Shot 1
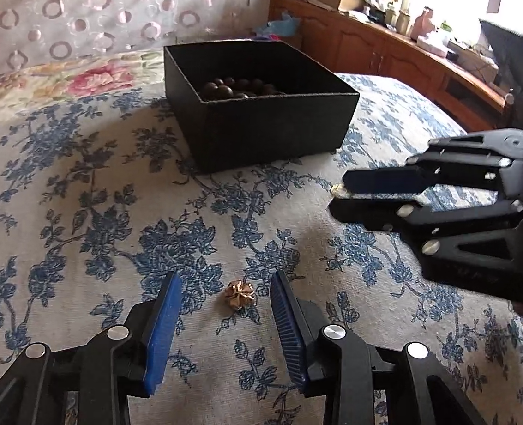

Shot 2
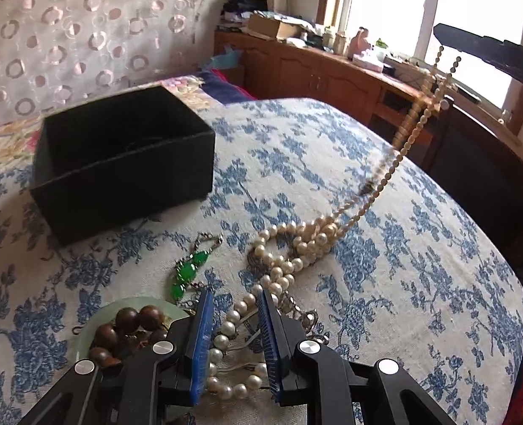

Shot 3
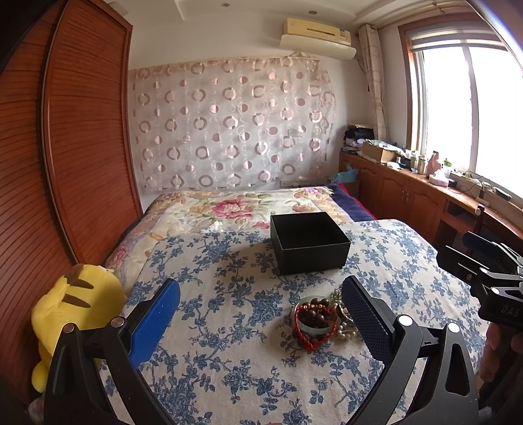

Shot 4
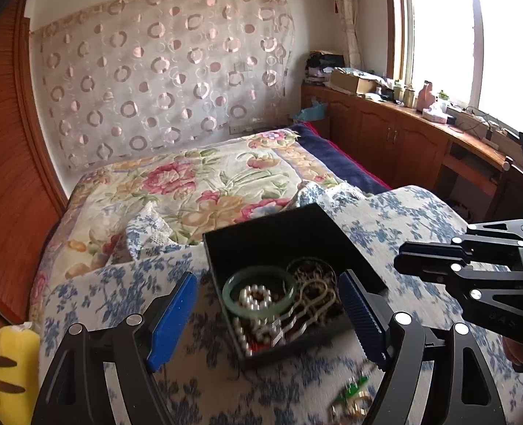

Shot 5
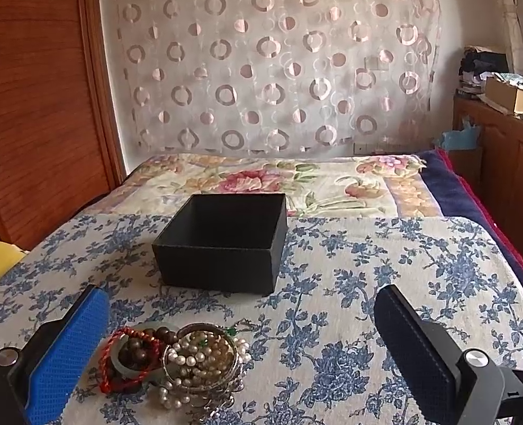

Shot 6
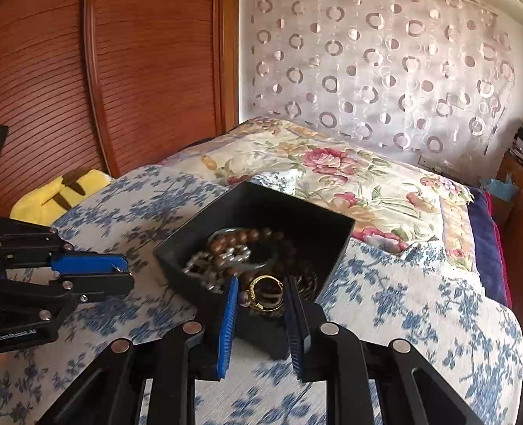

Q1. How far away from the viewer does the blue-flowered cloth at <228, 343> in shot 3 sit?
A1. approx. 22.9 cm

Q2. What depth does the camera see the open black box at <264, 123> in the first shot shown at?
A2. approx. 18.2 cm

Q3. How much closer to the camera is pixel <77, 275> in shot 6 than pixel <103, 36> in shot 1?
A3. 132.5 cm

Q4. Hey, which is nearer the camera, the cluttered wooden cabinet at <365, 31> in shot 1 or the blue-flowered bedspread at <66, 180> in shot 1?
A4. the blue-flowered bedspread

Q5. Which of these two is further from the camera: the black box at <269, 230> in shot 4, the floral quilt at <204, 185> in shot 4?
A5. the floral quilt

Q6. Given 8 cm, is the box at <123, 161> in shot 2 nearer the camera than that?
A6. no

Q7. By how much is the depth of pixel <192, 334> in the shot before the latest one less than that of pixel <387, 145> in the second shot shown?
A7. 8.6 cm

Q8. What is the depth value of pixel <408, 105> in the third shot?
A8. approx. 136.9 cm

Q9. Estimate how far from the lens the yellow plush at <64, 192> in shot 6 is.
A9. approx. 49.6 cm

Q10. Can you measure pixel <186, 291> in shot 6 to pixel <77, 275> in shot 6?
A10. approx. 9.4 cm

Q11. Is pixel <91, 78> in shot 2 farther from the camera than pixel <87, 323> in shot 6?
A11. yes

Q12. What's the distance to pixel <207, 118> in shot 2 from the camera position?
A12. approx. 30.6 cm

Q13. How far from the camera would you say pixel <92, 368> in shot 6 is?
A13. approx. 4.8 cm

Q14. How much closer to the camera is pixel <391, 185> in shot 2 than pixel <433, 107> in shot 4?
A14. 71.2 cm

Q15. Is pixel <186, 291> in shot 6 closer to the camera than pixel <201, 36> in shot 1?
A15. yes

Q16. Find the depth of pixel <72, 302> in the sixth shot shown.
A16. approx. 9.9 cm

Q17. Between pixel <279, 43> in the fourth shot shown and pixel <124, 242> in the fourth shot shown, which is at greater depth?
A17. pixel <279, 43> in the fourth shot shown

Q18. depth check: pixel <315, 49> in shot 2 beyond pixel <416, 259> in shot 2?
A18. yes

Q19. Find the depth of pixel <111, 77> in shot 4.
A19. approx. 126.4 cm

